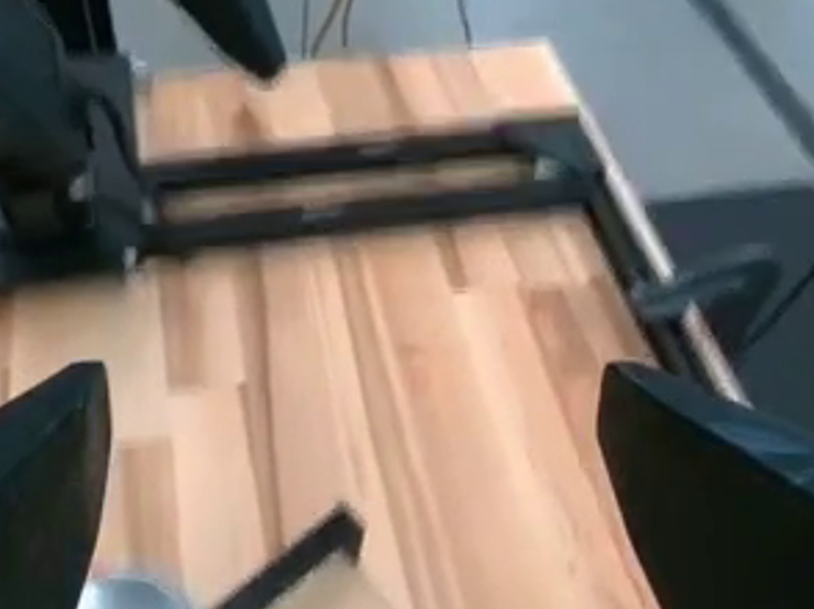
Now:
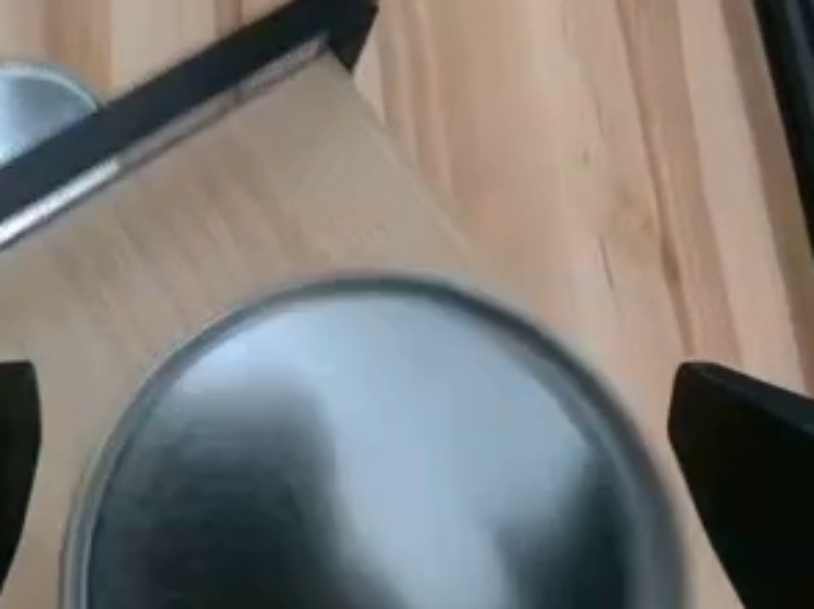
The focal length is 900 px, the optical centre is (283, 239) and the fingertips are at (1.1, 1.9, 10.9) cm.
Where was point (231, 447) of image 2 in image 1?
out of view
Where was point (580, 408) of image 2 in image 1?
out of view
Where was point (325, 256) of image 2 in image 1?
out of view
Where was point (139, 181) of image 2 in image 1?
out of view
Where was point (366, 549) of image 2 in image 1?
out of view
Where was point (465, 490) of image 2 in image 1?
out of view
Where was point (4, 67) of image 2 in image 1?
[102, 578]
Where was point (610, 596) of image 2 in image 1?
out of view
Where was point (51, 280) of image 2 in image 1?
out of view
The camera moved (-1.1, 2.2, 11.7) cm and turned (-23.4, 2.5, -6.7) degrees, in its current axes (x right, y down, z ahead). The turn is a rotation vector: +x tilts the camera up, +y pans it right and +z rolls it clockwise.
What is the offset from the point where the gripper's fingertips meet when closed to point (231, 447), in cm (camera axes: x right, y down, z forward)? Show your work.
Same point in image 1: out of view, so can't triangulate
Depth by eye ≈ 9.9 cm
Right of the camera = (x − centre x) × depth / focal length = (231 − 283) × 9.9 / 900 = -0.6 cm
Down from the camera = (y − centre y) × depth / focal length = (447 − 239) × 9.9 / 900 = 2.3 cm
From the fingertips = (right, down, depth) − fingertips = (-0.6, 2.3, 9.9) − (1.1, 1.9, 10.9) = (-1.7, 0.4, -1.0) cm
Between the fingers? yes
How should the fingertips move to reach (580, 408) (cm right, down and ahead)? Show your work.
Same point in image 1: out of view, so can't triangulate
Depth by eye ≈ 10.5 cm
Right of the camera = (x − centre x) × depth / focal length = (580 − 283) × 10.5 / 900 = 3.5 cm
Down from the camera = (y − centre y) × depth / focal length = (408 − 239) × 10.5 / 900 = 2.0 cm
From the fingertips = (right, down, depth) − fingertips = (3.5, 2.0, 10.5) − (1.1, 1.9, 10.9) = (2.4, 0.1, -0.4) cm
Between the fingers? maybe
